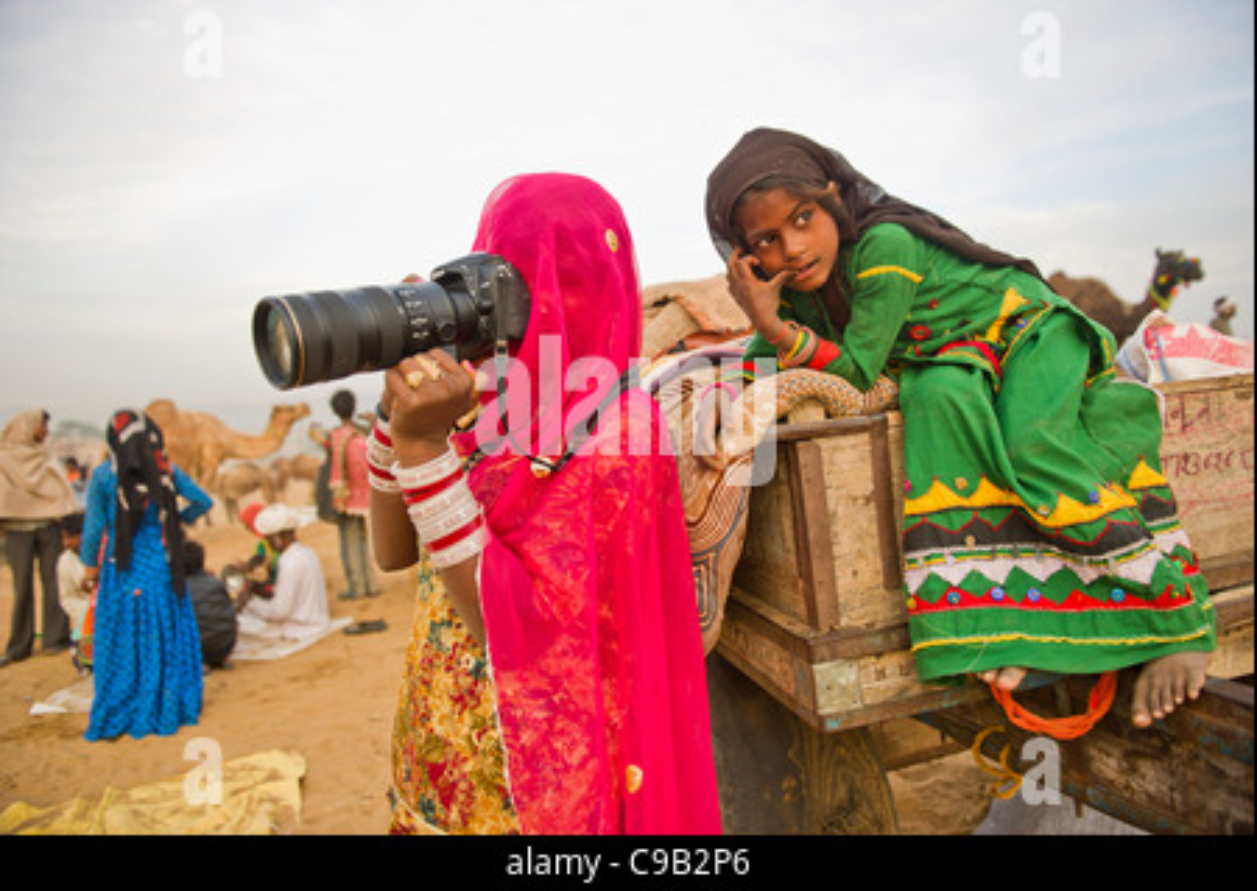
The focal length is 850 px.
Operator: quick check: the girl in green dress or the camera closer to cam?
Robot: The camera
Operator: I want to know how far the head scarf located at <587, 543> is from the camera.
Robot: About 86.6 centimetres
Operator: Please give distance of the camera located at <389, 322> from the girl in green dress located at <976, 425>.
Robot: About 69.5 centimetres
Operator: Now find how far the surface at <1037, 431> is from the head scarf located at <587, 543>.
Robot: About 57.2 centimetres
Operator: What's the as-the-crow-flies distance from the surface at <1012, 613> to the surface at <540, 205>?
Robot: About 73.1 centimetres
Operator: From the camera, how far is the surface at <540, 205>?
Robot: About 92.6 centimetres
